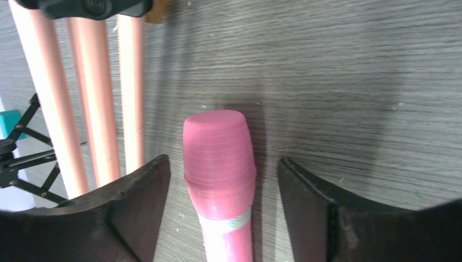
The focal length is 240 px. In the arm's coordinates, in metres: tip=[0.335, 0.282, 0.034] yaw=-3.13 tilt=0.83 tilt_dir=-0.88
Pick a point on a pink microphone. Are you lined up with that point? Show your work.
Pink microphone: pixel (220, 169)
Where the gripper would land, going straight down: (223, 162)
Offset right in the image ≈ 0.011 m
Offset up in the image ≈ 0.004 m
Image right, in the arm's axes = (cos(yaw), sin(yaw)) = (cos(-3.13), sin(-3.13)) = (-1.000, -0.012)
Image up, in the arm's axes = (-sin(yaw), cos(yaw)) = (0.012, -1.000)
Move = offset right × image right + offset up × image up = 0.011 × (-1.000, -0.012) + 0.004 × (0.012, -1.000) = (-0.011, -0.004) m
New position = tip + move = (0.335, 0.282) + (-0.011, -0.004) = (0.324, 0.278) m
Distance to move = √((-0.011)² + (-0.004)²) = 0.012 m
Lined up (within 0.02 m)? 0.012 < 0.02, so yes
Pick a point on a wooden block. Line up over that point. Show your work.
Wooden block: pixel (158, 11)
Where the gripper would land, going straight down: (223, 162)
Offset right in the image ≈ -0.063 m
Offset up in the image ≈ 0.098 m
Image right, in the arm's axes = (cos(yaw), sin(yaw)) = (cos(-3.13), sin(-3.13)) = (-1.000, -0.012)
Image up, in the arm's axes = (-sin(yaw), cos(yaw)) = (0.012, -1.000)
Move = offset right × image right + offset up × image up = -0.063 × (-1.000, -0.012) + 0.098 × (0.012, -1.000) = (0.064, -0.097) m
New position = tip + move = (0.335, 0.282) + (0.064, -0.097) = (0.399, 0.185) m
Distance to move = √(0.064² + (-0.097)²) = 0.116 m
Lined up before moving (within 0.02 m)? 0.116 ≥ 0.02, so no
